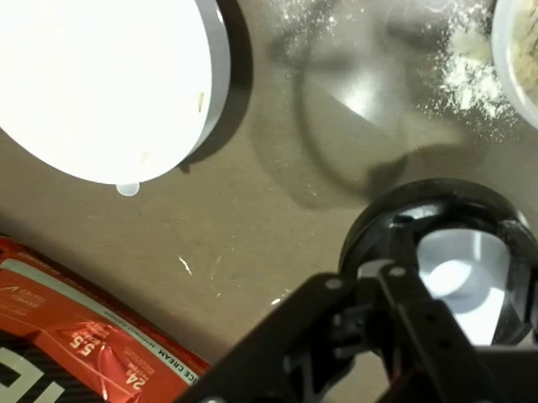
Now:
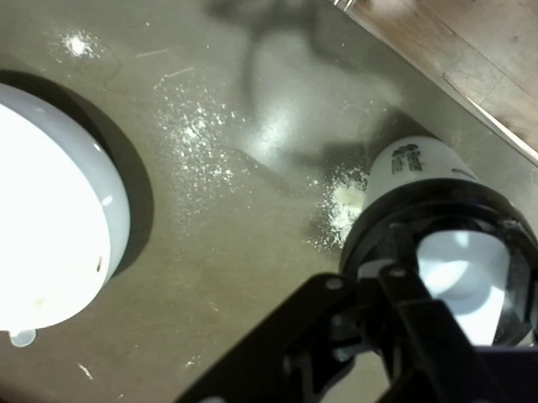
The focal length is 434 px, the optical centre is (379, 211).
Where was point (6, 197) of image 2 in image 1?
[111, 36]
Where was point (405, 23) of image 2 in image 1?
out of view
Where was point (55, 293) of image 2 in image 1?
[158, 144]
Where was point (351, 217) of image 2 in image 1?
[468, 73]
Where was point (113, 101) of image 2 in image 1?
out of view
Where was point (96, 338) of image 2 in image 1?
[195, 228]
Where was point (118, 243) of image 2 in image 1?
[219, 84]
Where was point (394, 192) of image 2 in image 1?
moved
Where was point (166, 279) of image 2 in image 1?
[264, 157]
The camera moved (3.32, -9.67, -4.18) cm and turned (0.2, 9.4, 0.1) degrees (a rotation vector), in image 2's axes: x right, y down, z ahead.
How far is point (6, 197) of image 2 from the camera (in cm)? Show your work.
Same point in image 1: (111, 36)
Lens distortion: small
Without the rotation = (111, 36) rotated by (-0.2, -9.4, -0.1) degrees = (1, 16)
Parallax in y = 16 - 197 = -181 px
Pixels from centre = 16 - 211 = -195 px
Depth = (focal length * move down - pixels from centre * move ahead) / parallax = (434 * (-9.67) - (-195) * (-4.18)) / (-181) = (-4196.78 - 815.1) / (-181) = -5011.88 / (-181) = 27.7 cm
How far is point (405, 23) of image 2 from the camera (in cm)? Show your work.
Same point in image 1: out of view, so can't triangulate
Estimated depth ≈ 116.2 cm
